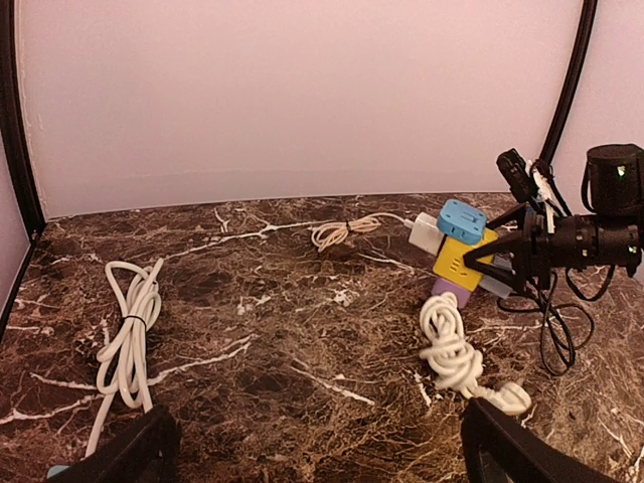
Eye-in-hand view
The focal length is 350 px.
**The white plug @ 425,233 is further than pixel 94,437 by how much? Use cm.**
Just about 21.2 cm.

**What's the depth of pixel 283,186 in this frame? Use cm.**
61.4 cm from the camera.

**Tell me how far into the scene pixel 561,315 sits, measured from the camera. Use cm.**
Its depth is about 41.8 cm.

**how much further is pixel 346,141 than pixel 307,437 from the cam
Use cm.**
About 35.4 cm.

